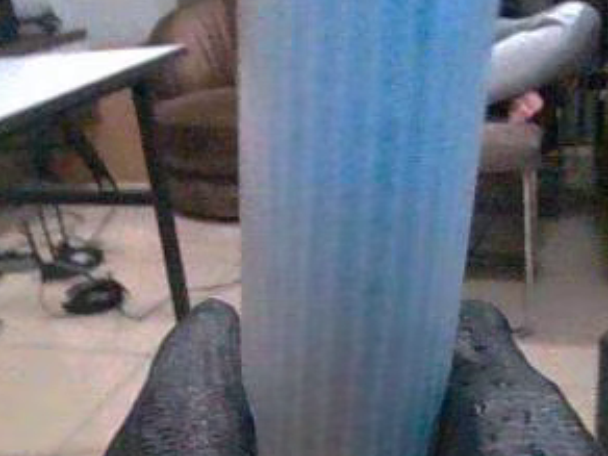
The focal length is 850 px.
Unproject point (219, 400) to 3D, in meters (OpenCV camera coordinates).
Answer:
(-0.008, 0.016, 0.077)

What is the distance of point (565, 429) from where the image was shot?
2.82 inches

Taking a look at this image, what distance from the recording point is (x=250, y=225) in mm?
73

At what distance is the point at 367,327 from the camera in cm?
7.0

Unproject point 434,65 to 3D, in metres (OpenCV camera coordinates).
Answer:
(0.009, -0.012, 0.064)

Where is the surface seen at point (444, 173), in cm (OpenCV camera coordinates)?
(1.1, -0.4, 6.8)

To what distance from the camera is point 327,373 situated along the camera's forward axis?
0.231 ft

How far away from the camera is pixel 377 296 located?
0.227 feet

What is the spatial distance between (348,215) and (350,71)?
0.44 inches

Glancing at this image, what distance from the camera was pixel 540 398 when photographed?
7.7cm

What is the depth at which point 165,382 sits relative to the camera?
0.08 metres

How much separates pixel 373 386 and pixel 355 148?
20 millimetres

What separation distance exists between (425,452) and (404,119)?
0.03 meters

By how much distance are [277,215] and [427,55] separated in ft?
0.06

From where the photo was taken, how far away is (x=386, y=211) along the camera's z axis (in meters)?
0.07

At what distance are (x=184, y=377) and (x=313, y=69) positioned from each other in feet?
0.11

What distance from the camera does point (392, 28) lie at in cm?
6.2
